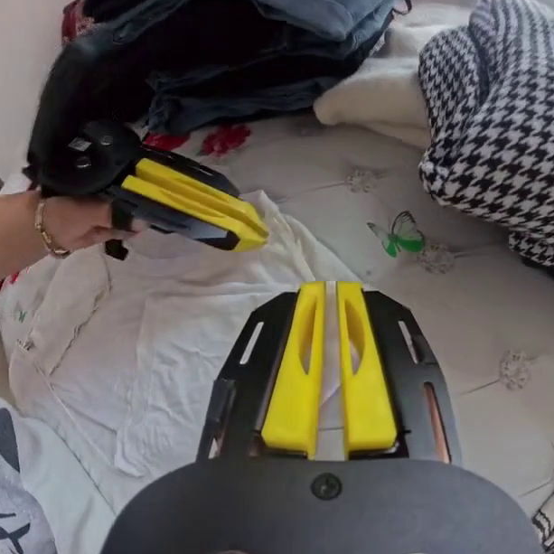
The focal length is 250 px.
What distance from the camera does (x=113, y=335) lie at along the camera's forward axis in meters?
0.281

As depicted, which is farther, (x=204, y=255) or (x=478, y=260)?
(x=204, y=255)

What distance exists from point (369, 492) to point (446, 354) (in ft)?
0.611

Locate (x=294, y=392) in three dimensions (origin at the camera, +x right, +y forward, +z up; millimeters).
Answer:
(4, 69, -33)

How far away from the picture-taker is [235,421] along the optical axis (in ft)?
0.205

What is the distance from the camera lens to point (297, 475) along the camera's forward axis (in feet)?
0.143

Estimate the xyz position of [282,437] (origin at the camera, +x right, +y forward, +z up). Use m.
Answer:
(0.000, 0.057, -0.041)

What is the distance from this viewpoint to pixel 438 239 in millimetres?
216

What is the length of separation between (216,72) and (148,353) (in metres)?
0.376

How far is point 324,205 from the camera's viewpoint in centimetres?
26.7

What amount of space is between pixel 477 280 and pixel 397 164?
6.42 inches

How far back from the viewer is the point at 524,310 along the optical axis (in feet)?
0.539

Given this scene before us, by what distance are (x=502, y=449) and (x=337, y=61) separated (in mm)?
449

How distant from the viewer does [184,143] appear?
40.6 centimetres

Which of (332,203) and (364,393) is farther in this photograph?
(332,203)

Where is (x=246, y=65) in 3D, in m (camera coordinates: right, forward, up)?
(-0.052, 0.281, 0.287)

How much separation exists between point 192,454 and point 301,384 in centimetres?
20.3

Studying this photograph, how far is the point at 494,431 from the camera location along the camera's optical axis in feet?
0.451

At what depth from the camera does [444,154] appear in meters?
0.141

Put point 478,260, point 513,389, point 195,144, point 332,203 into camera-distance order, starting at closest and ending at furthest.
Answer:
point 513,389
point 478,260
point 332,203
point 195,144

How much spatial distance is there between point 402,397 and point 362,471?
0.026 metres

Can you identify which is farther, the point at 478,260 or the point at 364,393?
the point at 478,260

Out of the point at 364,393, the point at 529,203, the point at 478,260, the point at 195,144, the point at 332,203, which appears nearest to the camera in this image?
the point at 364,393
